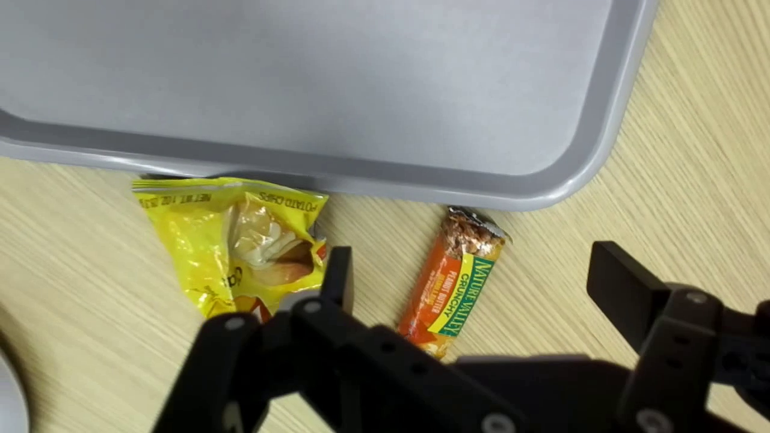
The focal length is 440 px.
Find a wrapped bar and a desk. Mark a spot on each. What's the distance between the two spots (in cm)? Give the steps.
Wrapped bar: at (453, 283), depth ≈ 30.5 cm
Desk: at (691, 180), depth ≈ 31.4 cm
Difference across the image ≈ 18.6 cm
Depth difference = 31.4 − 30.5 = 0.9 cm
Straight-line distance = √(difference across the image² + depth difference²) = √(18.6² + 0.9²) = 18.6 cm
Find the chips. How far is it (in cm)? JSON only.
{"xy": [240, 240], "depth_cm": 26.4}
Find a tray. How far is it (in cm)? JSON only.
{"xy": [361, 90], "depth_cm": 27.4}
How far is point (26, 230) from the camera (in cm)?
29.8
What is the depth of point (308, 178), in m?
0.278
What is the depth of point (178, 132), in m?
0.277
